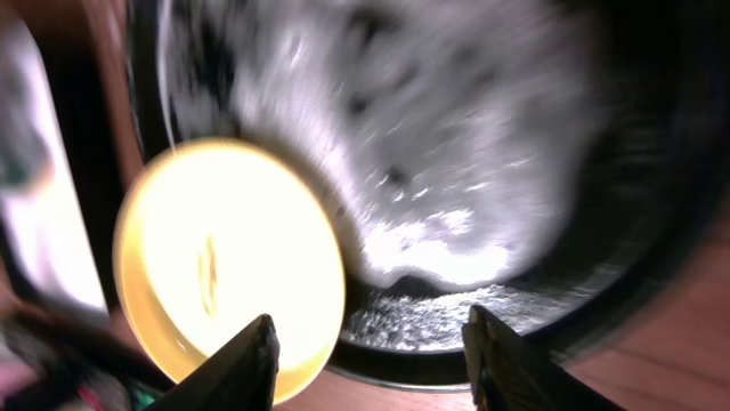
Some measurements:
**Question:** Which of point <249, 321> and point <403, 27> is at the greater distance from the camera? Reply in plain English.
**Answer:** Farther: point <249, 321>

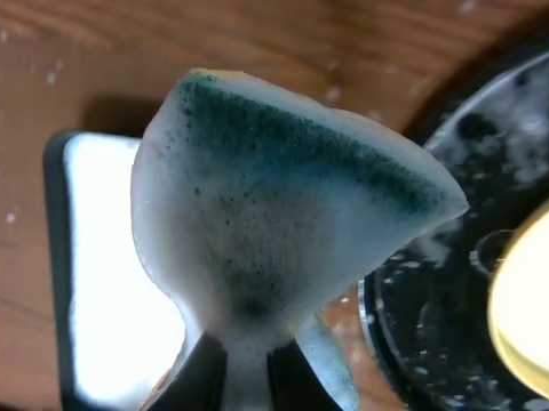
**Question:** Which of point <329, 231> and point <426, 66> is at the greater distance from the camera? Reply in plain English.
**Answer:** Farther: point <426, 66>

